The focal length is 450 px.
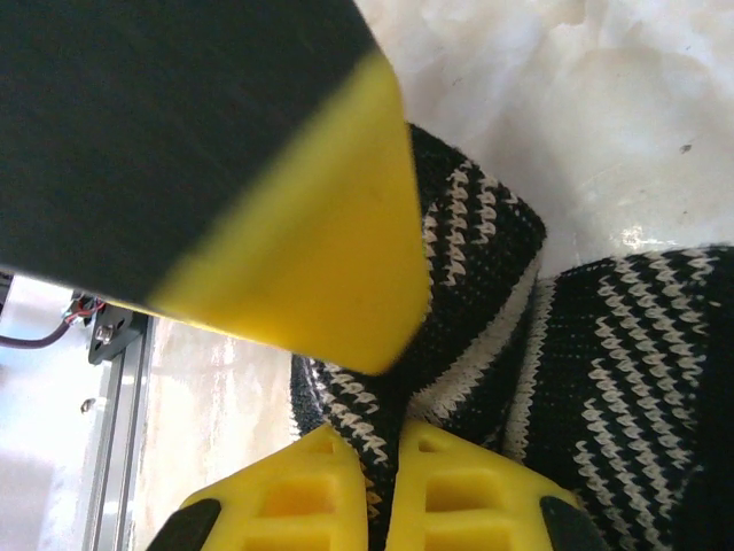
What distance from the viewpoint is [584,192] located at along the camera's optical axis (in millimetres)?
113

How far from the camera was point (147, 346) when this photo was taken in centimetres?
27.4

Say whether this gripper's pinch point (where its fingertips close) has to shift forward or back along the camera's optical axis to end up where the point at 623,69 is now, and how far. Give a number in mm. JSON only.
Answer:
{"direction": "forward", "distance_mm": 23}

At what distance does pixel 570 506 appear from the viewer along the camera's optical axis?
6.2 cm

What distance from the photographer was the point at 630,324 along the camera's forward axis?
0.09m

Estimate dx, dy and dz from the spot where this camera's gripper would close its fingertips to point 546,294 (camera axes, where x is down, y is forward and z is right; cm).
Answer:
(-3.2, 1.1, 4.1)

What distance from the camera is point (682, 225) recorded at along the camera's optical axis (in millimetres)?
95

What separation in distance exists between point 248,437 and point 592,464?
0.426 ft

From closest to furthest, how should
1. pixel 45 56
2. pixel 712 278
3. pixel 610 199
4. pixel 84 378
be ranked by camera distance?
pixel 45 56 < pixel 712 278 < pixel 610 199 < pixel 84 378

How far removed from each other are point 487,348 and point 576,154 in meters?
0.06

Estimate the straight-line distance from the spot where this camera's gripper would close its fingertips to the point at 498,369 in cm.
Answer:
3.2

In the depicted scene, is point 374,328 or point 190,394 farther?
point 190,394

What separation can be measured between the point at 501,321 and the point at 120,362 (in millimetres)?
284

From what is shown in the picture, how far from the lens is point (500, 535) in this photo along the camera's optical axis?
57mm

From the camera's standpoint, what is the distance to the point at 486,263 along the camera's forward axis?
8.5 centimetres

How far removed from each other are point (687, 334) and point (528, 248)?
0.03 m

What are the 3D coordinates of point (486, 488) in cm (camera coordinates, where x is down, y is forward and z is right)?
(3.1, 6.8, 1.8)

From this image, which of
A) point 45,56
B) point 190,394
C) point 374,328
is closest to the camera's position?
point 45,56

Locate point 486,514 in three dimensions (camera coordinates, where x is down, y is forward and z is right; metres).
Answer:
(0.031, 0.059, 0.016)

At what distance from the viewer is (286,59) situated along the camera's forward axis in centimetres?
4.3

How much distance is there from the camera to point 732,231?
0.09 m

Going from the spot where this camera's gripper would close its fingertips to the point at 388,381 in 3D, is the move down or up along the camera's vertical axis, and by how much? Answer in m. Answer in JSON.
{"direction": "up", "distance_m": 0.017}

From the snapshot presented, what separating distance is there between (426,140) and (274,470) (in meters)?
0.06

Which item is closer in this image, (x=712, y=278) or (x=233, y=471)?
(x=712, y=278)

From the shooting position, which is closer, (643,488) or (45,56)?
(45,56)

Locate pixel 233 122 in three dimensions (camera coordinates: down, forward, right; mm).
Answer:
(-15, 42, -12)
